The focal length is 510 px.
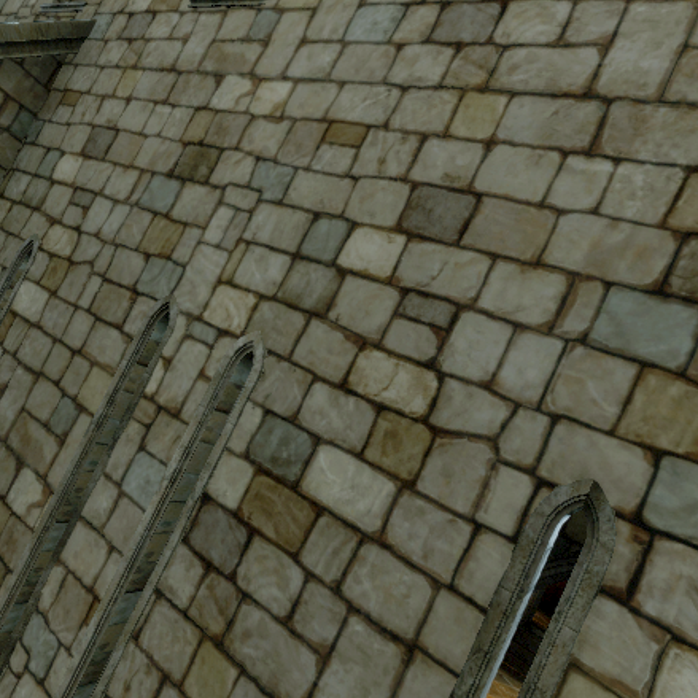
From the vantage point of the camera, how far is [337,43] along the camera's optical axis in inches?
163

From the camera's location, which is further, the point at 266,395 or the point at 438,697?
the point at 266,395

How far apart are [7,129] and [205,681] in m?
6.18

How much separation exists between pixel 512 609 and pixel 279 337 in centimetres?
211

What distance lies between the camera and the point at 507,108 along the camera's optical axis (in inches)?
131

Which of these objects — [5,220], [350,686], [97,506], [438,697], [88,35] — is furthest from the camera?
[88,35]

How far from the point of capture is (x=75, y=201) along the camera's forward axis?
5.04 meters

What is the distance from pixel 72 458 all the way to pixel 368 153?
3313 mm

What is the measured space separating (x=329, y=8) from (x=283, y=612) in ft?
15.1

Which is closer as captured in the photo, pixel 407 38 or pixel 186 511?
pixel 186 511

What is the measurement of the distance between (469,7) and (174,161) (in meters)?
2.69

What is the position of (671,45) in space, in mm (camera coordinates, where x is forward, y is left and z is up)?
(3007, -1804, 1709)

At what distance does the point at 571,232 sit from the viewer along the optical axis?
9.57 ft

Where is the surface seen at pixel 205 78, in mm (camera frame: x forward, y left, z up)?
(4733, 1362, 2546)

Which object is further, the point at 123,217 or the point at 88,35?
the point at 88,35

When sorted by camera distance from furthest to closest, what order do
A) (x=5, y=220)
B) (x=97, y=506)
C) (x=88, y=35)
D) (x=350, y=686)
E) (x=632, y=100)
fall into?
(x=88, y=35) > (x=5, y=220) > (x=97, y=506) > (x=632, y=100) > (x=350, y=686)

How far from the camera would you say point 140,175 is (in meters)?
4.71

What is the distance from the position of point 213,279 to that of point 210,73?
2187mm

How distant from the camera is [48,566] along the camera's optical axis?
3.75 meters

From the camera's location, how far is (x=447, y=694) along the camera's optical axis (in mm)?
2491

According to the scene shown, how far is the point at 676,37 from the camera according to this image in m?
3.01

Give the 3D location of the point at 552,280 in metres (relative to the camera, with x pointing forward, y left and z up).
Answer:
(2.88, -1.11, 0.37)

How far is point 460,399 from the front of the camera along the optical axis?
290 cm
